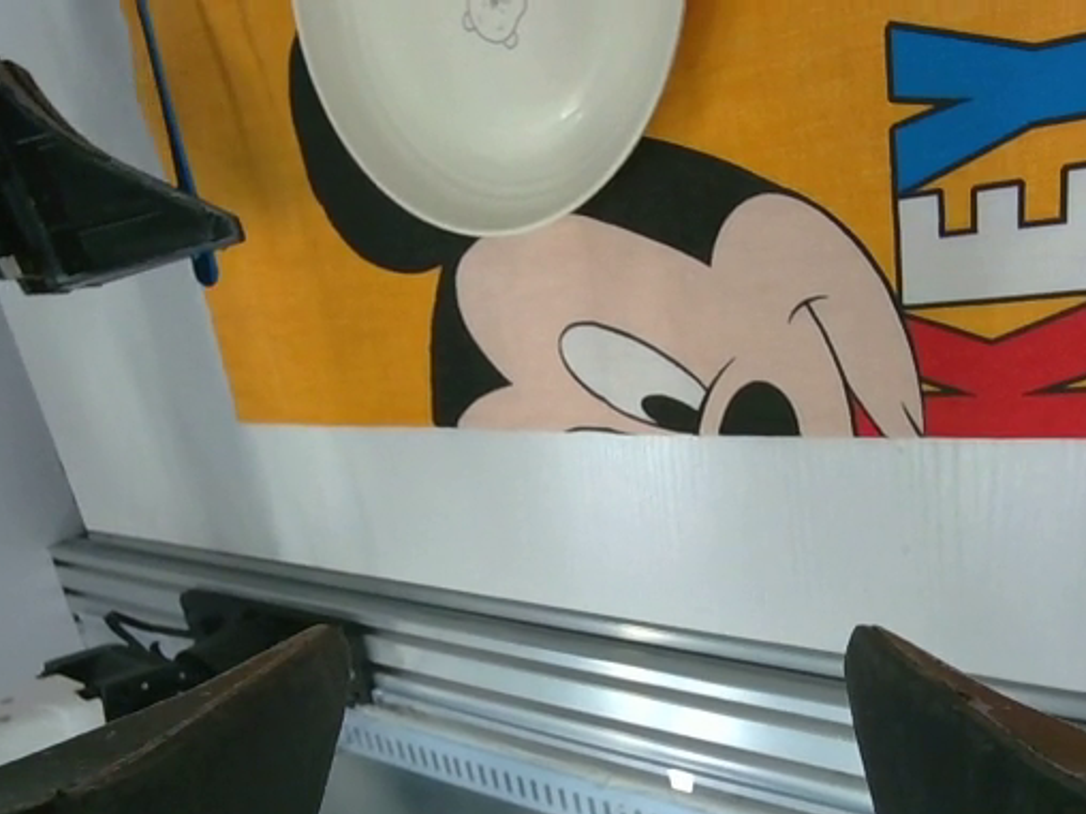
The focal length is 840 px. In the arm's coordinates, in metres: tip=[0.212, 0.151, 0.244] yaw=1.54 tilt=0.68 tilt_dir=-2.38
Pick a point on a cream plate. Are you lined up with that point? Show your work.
Cream plate: pixel (490, 112)
Going straight down, the gripper lands at: (892, 371)
Offset right in the picture ≈ -0.188 m
Offset up in the picture ≈ 0.096 m
Picture right, in the arm's axes = (cos(yaw), sin(yaw)) = (cos(1.54), sin(1.54)) = (0.031, 1.000)
Picture up, in the arm's axes = (-sin(yaw), cos(yaw)) = (-1.000, 0.031)
Move = offset right × picture right + offset up × picture up = -0.188 × (0.031, 1.000) + 0.096 × (-1.000, 0.031) = (-0.102, -0.185) m
Goal = tip + move = (0.212, 0.151) + (-0.102, -0.185) = (0.110, -0.034) m
Length of the move = √((-0.102)² + (-0.185)²) = 0.211 m
Lined up (within 0.02 m)? 0.211 ≥ 0.02, so no
